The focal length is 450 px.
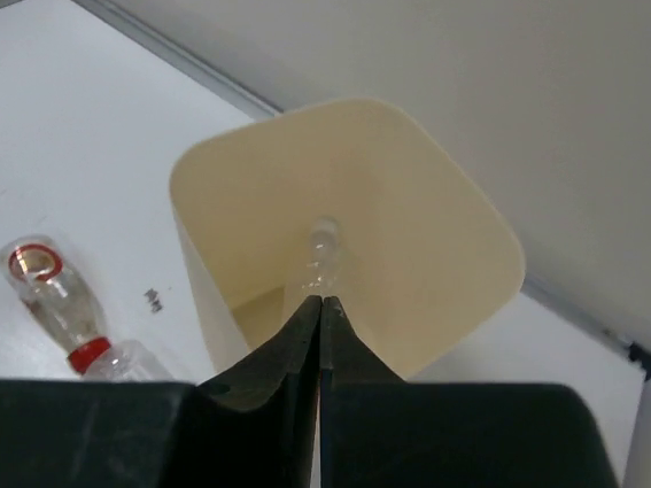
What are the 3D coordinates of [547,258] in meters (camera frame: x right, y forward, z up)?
(0.309, 0.615, -0.021)

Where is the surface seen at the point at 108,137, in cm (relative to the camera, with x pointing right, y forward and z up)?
(-30.0, 62.9, 14.7)

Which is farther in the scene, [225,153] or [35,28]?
[35,28]

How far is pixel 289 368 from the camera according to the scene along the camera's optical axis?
0.286ft

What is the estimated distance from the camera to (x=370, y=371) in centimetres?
8.4

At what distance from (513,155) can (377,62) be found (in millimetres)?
208

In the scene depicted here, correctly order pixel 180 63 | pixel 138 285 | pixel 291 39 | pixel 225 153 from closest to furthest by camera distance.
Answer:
pixel 225 153, pixel 138 285, pixel 291 39, pixel 180 63

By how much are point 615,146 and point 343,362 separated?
498 millimetres

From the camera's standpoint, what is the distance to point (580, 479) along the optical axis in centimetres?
2.9

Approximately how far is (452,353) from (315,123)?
34.1 cm

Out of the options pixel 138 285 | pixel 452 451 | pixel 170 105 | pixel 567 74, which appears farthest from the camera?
pixel 170 105

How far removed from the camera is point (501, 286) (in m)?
0.309

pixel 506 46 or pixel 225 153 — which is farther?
pixel 506 46

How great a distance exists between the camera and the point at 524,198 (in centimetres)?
57.5

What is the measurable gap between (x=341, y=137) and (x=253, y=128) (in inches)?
3.38

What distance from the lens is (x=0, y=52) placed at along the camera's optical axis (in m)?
0.680

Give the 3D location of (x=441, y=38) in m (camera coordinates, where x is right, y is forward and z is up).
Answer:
(0.131, 0.502, 0.231)

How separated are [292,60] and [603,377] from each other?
0.612 m

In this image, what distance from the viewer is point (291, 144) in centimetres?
35.4

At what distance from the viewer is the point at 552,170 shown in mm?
524

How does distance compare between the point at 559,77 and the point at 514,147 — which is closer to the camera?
the point at 559,77

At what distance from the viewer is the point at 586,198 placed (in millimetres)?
521

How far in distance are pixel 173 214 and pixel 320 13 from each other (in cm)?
41.5
